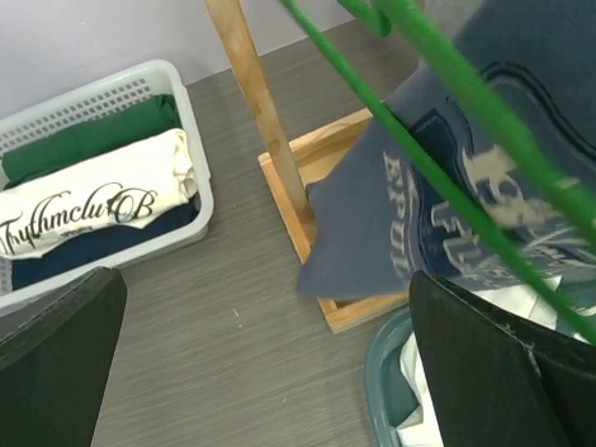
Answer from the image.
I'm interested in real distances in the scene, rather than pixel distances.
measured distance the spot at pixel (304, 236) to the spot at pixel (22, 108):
46.1 cm
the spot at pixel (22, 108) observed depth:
69.8 cm
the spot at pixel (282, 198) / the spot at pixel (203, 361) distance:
22.2 cm
